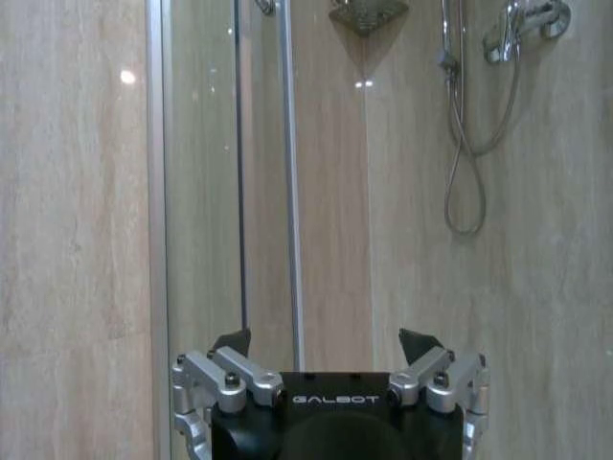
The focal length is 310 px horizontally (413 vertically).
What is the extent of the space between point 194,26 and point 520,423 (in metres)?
1.256

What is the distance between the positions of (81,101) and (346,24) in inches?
38.74

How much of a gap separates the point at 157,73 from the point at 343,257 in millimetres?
785

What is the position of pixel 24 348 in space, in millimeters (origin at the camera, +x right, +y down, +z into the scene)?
(-561, 169, 619)

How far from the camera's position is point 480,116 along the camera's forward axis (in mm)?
1014

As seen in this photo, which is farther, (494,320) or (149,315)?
(494,320)

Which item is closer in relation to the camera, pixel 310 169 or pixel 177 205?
pixel 177 205

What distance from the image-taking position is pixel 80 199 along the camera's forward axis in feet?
2.249

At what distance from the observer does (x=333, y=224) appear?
1.211 metres

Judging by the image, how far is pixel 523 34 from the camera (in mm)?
902

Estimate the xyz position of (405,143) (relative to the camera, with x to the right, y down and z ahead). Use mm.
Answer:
(385, -268, 1214)

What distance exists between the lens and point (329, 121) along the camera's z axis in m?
1.215

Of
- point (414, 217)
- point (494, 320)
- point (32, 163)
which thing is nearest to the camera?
point (32, 163)

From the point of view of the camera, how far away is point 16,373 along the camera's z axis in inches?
24.06

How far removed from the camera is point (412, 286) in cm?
118.8

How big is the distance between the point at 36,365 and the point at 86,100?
435 millimetres

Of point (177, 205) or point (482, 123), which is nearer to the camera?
point (177, 205)

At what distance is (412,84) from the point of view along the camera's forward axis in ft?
3.916

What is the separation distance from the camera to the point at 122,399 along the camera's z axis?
0.721 m

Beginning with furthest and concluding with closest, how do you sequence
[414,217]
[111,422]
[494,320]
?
[414,217]
[494,320]
[111,422]

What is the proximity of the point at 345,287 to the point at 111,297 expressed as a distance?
2.621 feet

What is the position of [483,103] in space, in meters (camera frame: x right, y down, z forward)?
(0.574, -0.322, 1.007)

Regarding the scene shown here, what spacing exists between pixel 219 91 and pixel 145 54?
18.9cm
